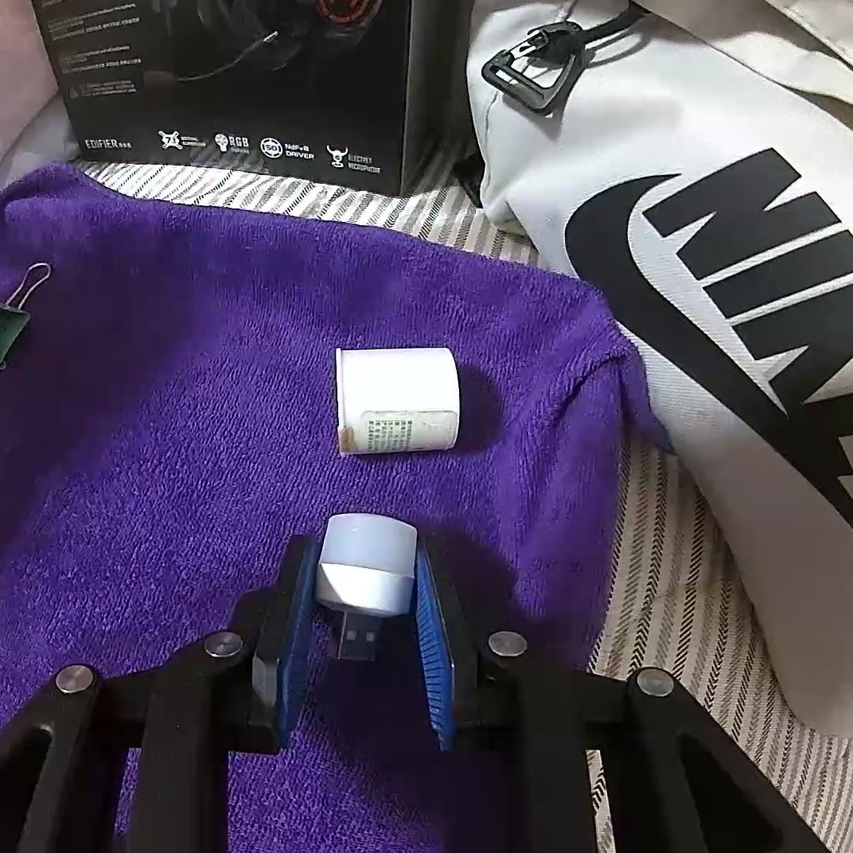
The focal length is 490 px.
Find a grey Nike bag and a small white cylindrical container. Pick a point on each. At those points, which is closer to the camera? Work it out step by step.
Grey Nike bag: at (772, 310), depth ≈ 8.1 cm
Small white cylindrical container: at (395, 397), depth ≈ 12.3 cm
Compare the depths: 8.1 < 12.3
Answer: grey Nike bag
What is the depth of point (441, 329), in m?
0.146
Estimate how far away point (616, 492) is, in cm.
10.5
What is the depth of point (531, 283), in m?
0.133
